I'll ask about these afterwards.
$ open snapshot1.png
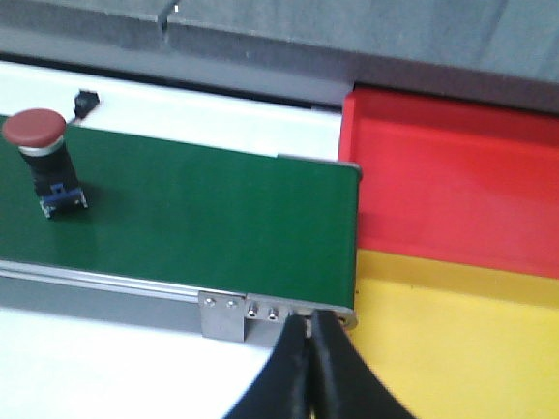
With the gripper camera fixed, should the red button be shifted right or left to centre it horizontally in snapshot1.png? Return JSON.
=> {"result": "right"}
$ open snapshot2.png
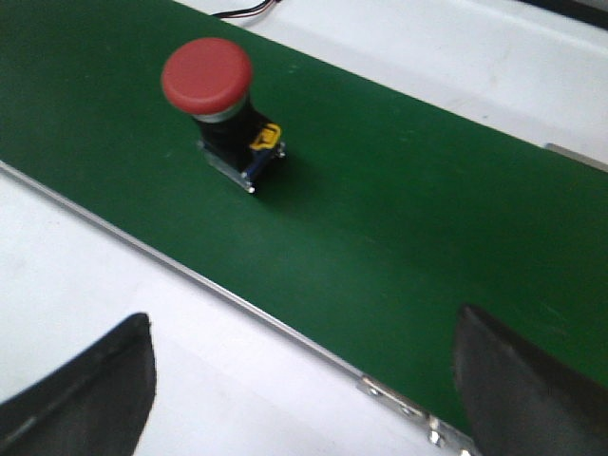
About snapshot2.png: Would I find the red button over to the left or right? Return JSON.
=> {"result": "left"}
